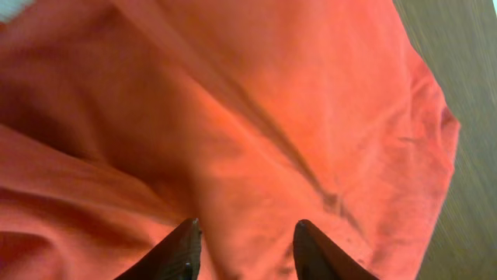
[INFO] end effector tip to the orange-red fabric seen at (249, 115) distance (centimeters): 7
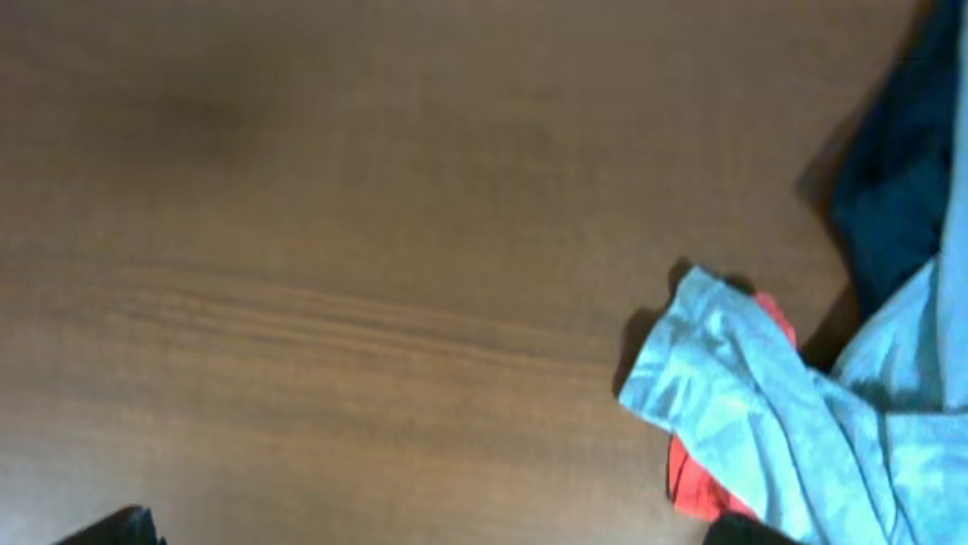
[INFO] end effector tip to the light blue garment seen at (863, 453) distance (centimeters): 33
